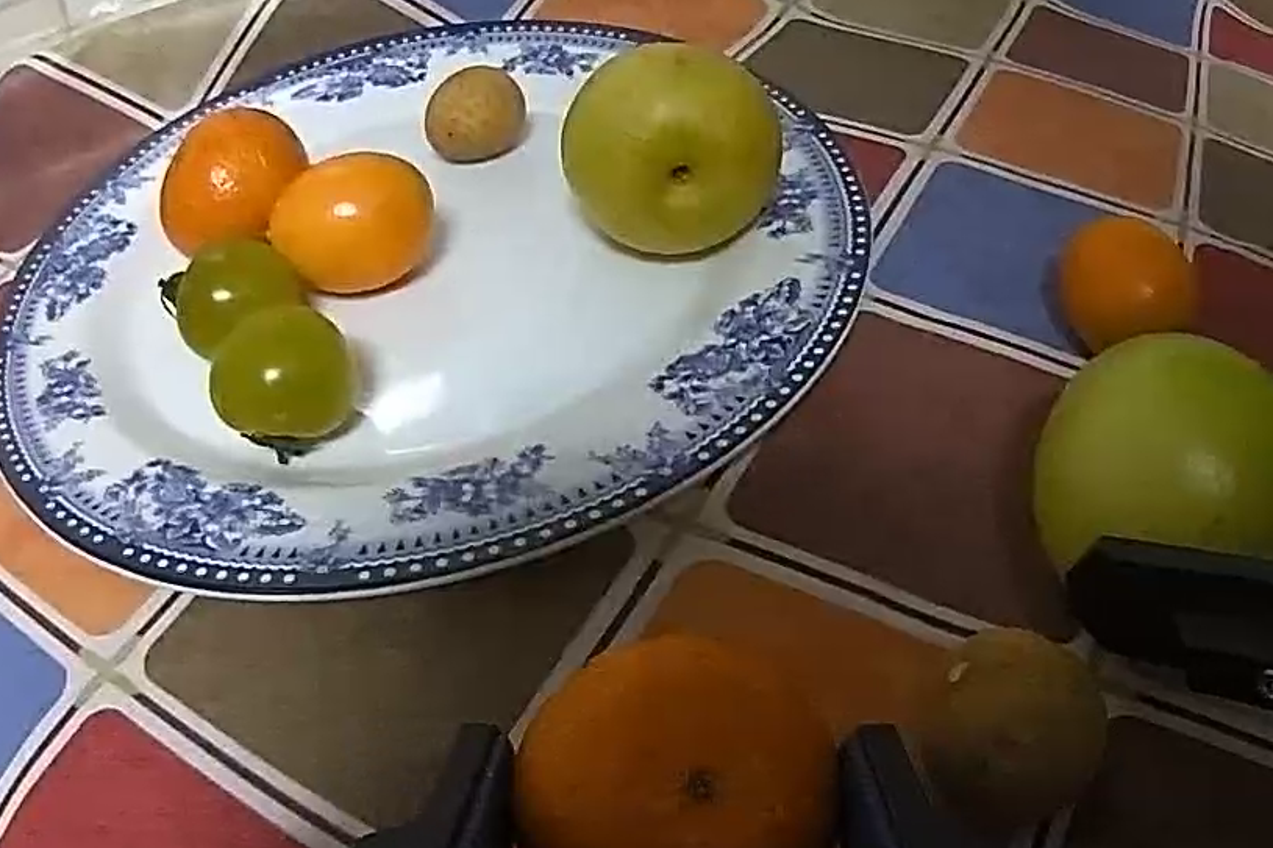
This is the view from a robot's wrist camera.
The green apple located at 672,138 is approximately 1.9 inches in width.
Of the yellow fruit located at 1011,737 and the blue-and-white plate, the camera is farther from the blue-and-white plate.
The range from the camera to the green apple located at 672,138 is 7.4 inches.
